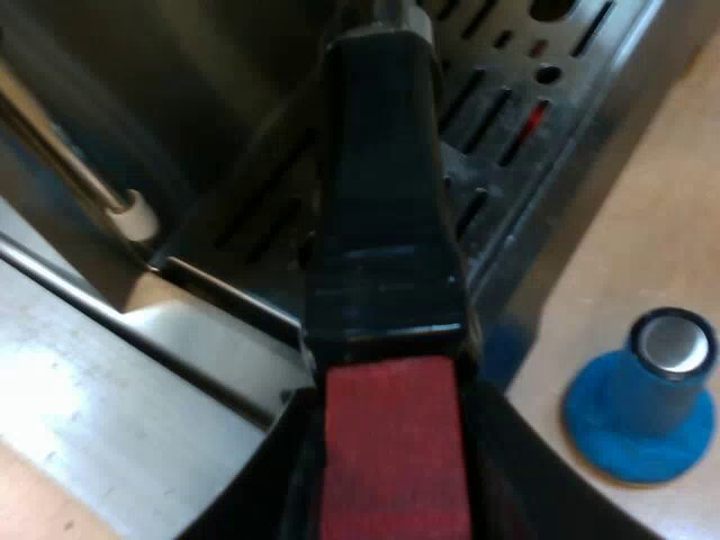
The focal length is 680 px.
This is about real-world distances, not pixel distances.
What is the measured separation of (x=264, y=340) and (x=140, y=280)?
60mm

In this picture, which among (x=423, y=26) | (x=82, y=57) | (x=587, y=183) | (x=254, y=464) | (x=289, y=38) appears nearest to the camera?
(x=254, y=464)

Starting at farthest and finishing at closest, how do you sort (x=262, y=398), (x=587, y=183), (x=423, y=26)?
(x=587, y=183)
(x=262, y=398)
(x=423, y=26)

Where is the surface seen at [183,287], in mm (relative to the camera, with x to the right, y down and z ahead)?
(-70, 0, 259)

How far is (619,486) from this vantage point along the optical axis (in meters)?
0.245

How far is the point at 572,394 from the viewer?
0.838 feet

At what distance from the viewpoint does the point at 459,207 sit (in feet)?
0.822

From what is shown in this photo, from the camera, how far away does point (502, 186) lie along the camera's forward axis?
25.2cm

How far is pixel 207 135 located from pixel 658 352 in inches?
6.91

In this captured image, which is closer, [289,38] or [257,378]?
[257,378]

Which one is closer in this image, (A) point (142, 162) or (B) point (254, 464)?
(B) point (254, 464)

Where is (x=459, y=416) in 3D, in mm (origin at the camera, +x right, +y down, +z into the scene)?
(13, 18, 97)

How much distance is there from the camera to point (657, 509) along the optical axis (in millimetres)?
240

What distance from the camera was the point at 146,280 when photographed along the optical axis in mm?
262

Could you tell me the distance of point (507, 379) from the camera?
25.3 centimetres

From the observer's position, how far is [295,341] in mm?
237

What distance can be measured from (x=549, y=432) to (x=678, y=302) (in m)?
0.077

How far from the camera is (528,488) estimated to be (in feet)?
0.272

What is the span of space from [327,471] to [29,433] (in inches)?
7.46

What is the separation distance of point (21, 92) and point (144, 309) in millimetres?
96

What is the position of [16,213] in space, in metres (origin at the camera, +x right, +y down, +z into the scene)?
(-0.110, -0.023, 0.214)

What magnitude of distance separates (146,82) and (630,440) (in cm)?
20.2

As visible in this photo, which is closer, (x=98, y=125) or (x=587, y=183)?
(x=98, y=125)
